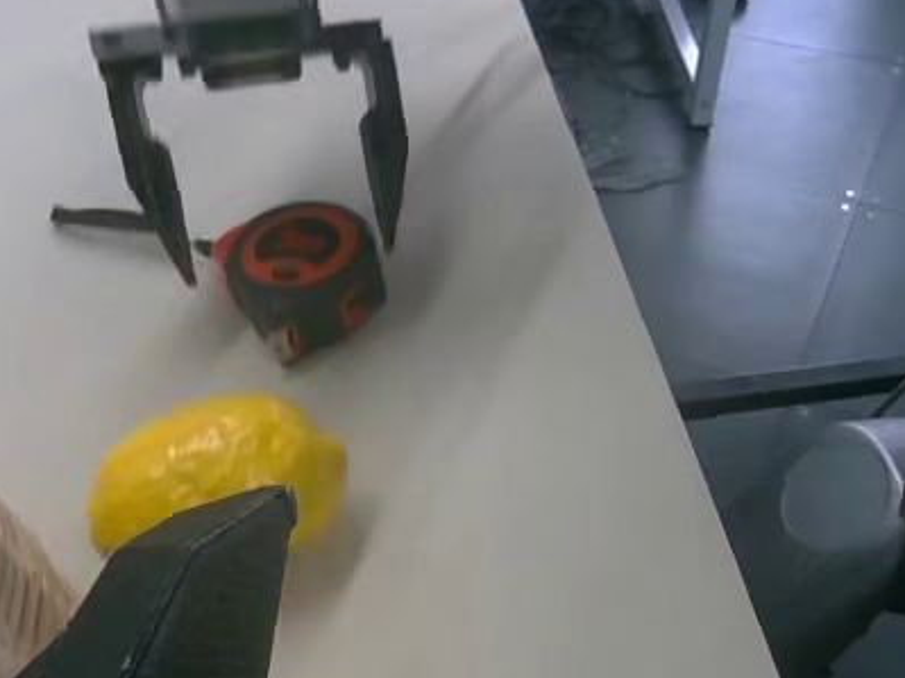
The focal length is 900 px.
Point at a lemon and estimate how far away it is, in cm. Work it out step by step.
Location: (223, 445)
Endpoints: (97, 475), (345, 469)
Span in pixels = √((345 - 97)² + (475 - 469)²) = 248 px
True span ≈ 7.1 cm
Distance = focal length · true span / span in pixels = 900 · 7.1 / 248 = 25.8 cm
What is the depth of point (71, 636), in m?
0.066
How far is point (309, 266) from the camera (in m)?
0.323
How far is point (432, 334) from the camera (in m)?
0.340
